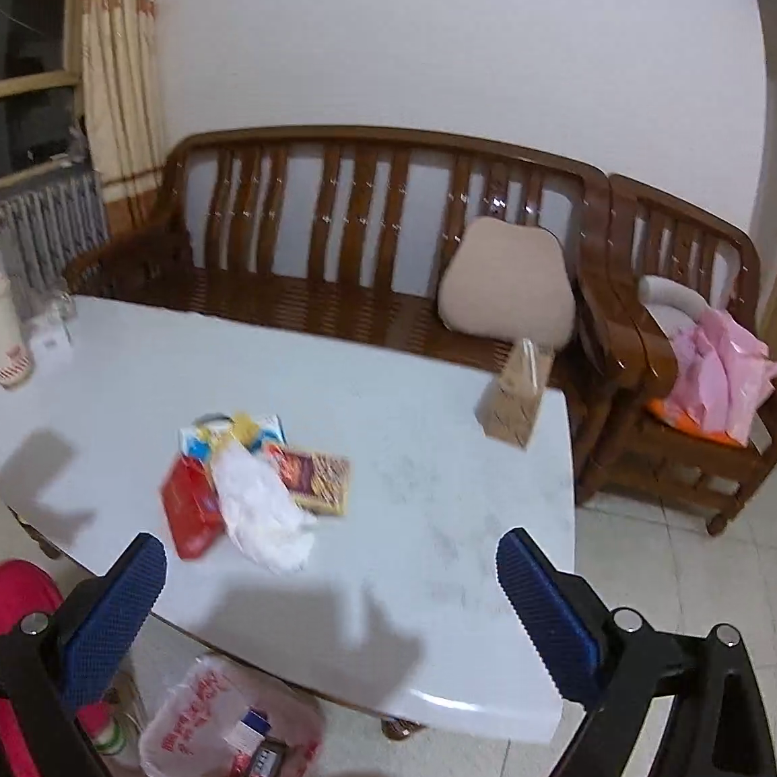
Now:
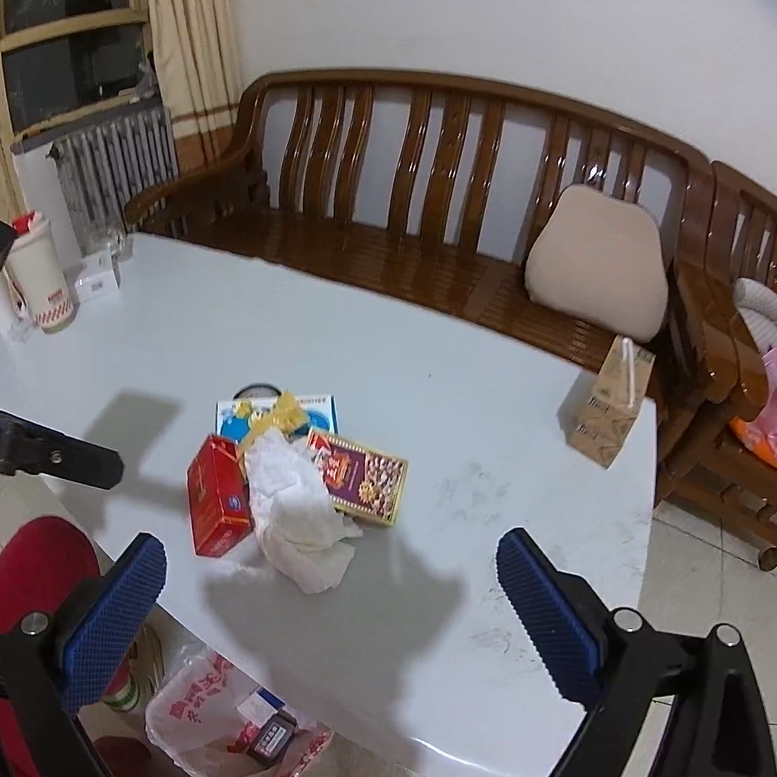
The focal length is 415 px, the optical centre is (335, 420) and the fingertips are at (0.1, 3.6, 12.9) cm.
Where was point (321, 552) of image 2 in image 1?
[286, 538]
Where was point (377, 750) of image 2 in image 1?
[370, 704]
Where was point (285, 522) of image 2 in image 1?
[253, 518]
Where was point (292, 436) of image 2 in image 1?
[251, 448]
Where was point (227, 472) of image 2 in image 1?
[198, 484]
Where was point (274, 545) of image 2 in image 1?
[245, 537]
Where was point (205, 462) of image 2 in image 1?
[178, 477]
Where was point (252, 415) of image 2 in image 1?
[211, 438]
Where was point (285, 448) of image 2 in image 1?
[247, 457]
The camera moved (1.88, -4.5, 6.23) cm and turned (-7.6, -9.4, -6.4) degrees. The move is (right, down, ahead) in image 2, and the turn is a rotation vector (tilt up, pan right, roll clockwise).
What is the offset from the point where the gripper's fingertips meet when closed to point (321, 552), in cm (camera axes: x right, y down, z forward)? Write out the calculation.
In image 1: (286, 538)
Lens distortion: small
With the camera's turn undone = (286, 538) rotated by (7.6, 9.4, 6.4) degrees = (345, 477)
Disparity in y = 477 − 552 = -75 px
Pixels from centre = 477 − 420 = 57 px
Depth = (focal length × move down − pixels from centre × move ahead) ÷ disparity = (415 × (-4.5) − 57 × 6.23) ÷ (-75) = (-1867.5 − 355.11) ÷ (-75) = -2222.61 ÷ (-75) = 29.6 cm
Right of the camera ≈ -1.0 cm
Down from the camera ≈ 9.8 cm
Offset = (right, down, depth) − fingertips = (-1.0, 9.8, 29.6) − (0.1, 3.6, 12.9) = (-1.1, 6.2, 16.7) cm
Would closing now pinch that exact spot? no
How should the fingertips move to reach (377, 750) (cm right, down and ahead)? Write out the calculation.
In image 1: (370, 704)
Lens distortion: too large to triangulate
Depth by eye ≈ 21.7 cm
Right of the camera ≈ 2.9 cm
Down from the camera ≈ 22.7 cm
Offset = (right, down, depth) − fingertips = (2.9, 22.7, 21.7) − (0.1, 3.6, 12.9) = (2.8, 19.1, 8.8) cm
Would closing now pinch that exact spot? no
